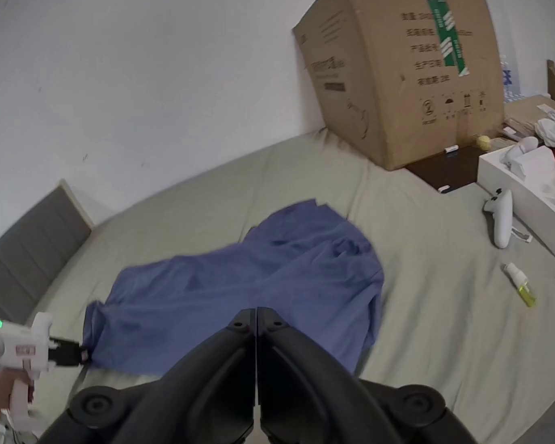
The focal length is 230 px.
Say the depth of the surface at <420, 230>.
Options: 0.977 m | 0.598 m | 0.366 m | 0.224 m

0.366 m

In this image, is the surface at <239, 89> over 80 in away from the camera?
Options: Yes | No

No

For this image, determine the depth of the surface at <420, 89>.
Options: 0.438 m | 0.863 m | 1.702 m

0.438 m

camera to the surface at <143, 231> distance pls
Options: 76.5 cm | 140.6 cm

76.5 cm

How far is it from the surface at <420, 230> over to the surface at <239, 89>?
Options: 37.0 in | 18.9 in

37.0 in

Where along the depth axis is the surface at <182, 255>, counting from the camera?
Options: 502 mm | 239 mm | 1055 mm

502 mm

